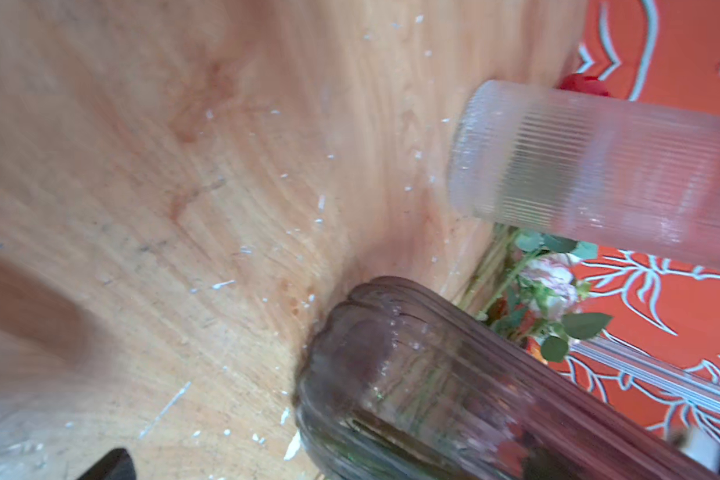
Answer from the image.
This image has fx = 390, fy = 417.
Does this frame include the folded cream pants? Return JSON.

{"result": false}

